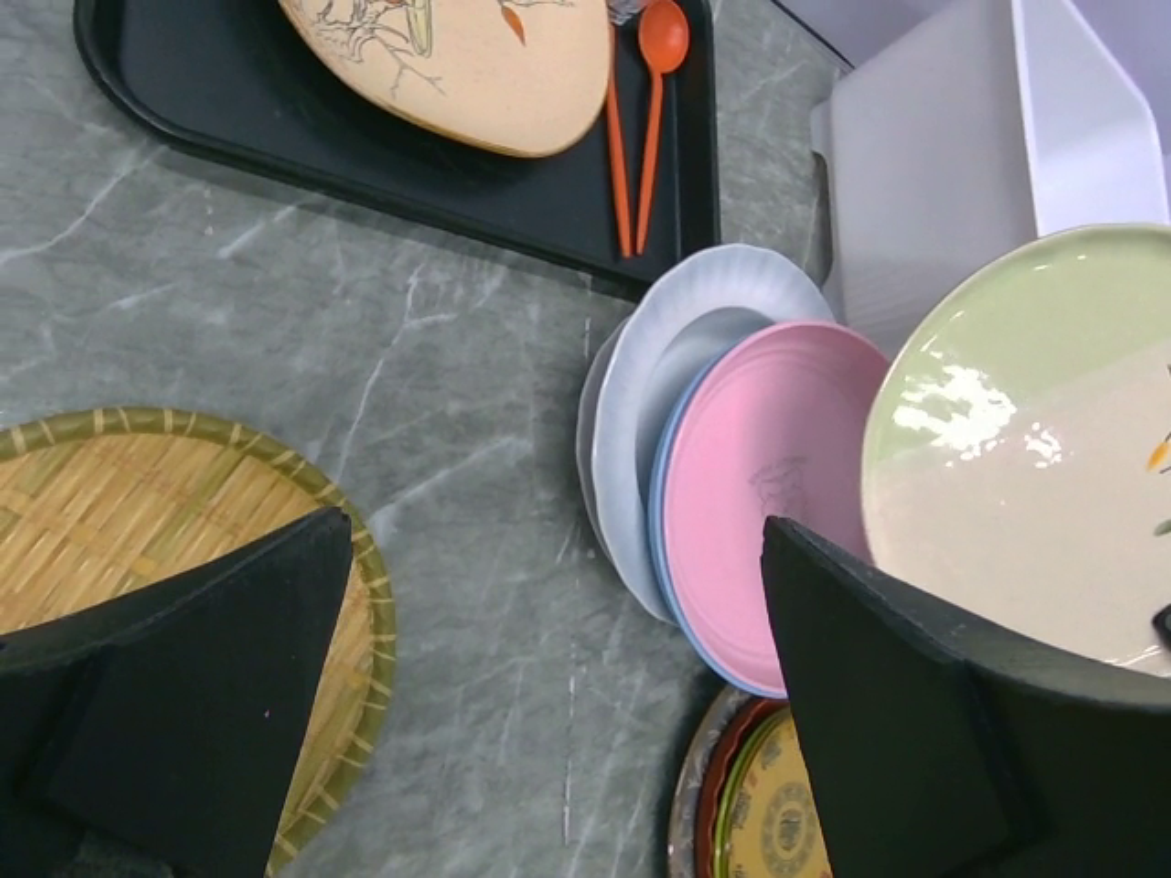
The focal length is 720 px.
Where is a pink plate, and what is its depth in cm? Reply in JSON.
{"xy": [774, 421], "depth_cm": 39.5}
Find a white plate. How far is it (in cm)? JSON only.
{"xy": [729, 291], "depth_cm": 37.3}
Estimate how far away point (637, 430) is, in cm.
35.0
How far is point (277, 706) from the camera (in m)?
0.115
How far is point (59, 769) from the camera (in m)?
0.068
